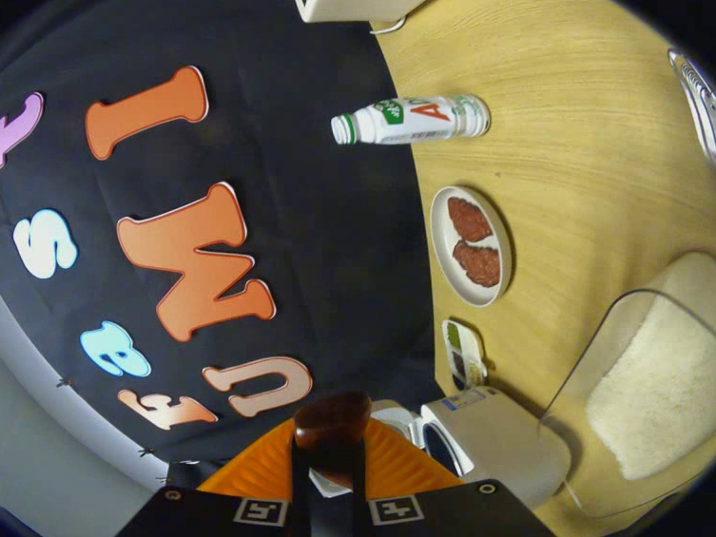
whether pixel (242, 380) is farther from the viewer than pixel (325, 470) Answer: Yes.
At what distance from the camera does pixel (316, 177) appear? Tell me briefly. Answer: Estimated at 61 centimeters.
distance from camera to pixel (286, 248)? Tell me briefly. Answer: Its depth is about 66 centimeters.
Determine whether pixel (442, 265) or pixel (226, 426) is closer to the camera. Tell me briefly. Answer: It looks like pixel (442, 265) is nearer.
